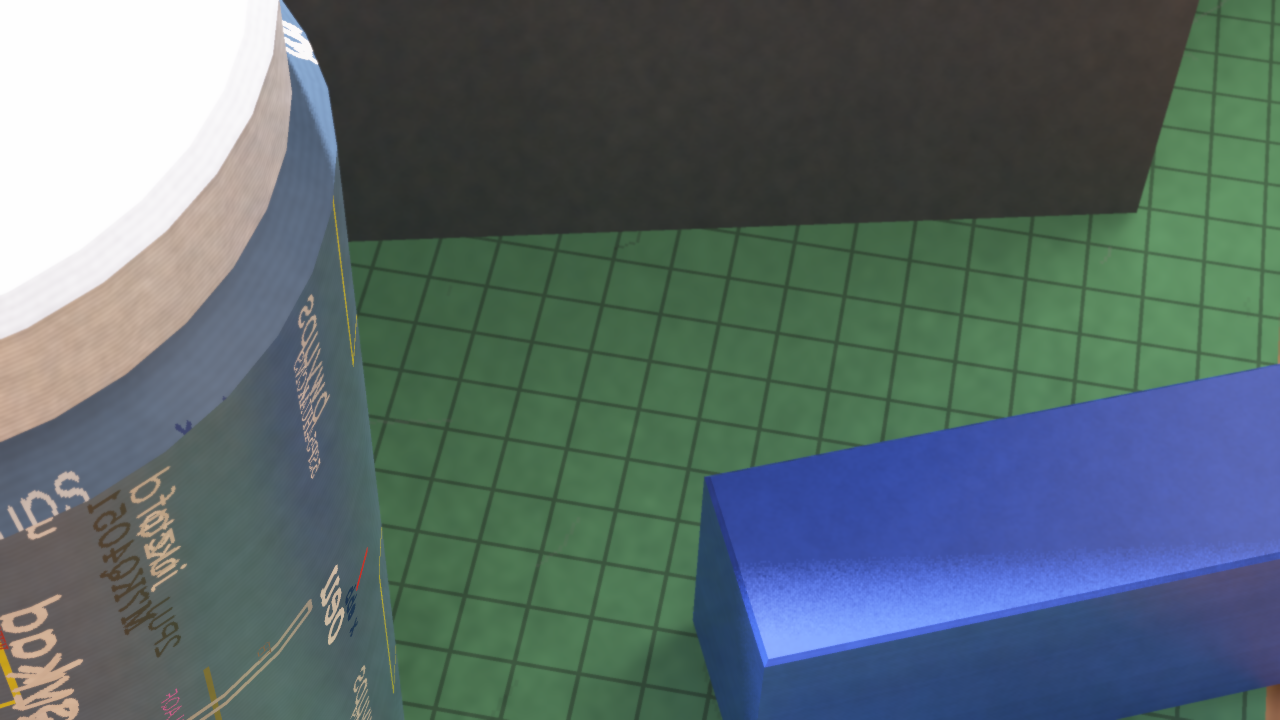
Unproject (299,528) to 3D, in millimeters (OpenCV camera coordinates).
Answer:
(-30, 15, 211)

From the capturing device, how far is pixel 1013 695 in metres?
0.30

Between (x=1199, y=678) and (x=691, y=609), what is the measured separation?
2.59 inches

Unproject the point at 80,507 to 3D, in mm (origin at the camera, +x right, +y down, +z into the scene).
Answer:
(-42, 11, 181)

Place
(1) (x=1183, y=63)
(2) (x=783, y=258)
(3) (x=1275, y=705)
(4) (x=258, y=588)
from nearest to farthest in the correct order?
(4) (x=258, y=588), (3) (x=1275, y=705), (2) (x=783, y=258), (1) (x=1183, y=63)

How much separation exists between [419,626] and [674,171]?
0.08 m

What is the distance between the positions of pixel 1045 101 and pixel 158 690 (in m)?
0.18

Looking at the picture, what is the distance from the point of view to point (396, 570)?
322mm

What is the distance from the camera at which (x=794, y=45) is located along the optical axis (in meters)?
0.33

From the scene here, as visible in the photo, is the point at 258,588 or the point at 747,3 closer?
the point at 258,588

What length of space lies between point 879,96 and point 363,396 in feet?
0.43

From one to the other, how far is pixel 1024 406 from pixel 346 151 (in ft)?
0.33

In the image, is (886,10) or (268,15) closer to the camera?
(268,15)

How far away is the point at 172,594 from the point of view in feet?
0.65

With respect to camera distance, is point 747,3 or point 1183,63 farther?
point 1183,63

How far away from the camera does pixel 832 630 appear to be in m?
0.28

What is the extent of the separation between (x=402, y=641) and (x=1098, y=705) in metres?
0.09

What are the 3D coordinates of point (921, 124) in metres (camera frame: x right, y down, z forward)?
(0.040, -0.033, 0.343)

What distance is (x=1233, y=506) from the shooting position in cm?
28.9

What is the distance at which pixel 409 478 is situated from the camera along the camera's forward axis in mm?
331

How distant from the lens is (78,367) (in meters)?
0.17

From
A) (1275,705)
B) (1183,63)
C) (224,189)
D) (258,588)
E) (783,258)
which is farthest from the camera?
(1183,63)

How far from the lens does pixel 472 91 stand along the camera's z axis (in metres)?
0.33
